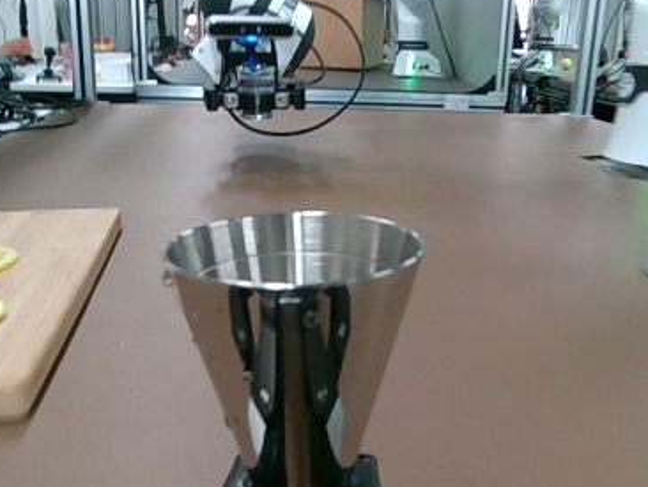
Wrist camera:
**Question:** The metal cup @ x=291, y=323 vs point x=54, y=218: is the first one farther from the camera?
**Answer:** no

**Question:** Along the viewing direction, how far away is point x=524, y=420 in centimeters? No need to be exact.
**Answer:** about 33 cm

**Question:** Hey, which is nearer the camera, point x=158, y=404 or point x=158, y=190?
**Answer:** point x=158, y=404

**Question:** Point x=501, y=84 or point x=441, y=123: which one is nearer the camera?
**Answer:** point x=441, y=123

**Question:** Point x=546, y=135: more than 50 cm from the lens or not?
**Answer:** yes

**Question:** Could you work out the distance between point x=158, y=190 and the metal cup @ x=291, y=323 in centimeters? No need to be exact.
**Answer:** about 71 cm

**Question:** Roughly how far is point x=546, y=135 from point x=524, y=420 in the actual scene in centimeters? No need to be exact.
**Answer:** about 109 cm

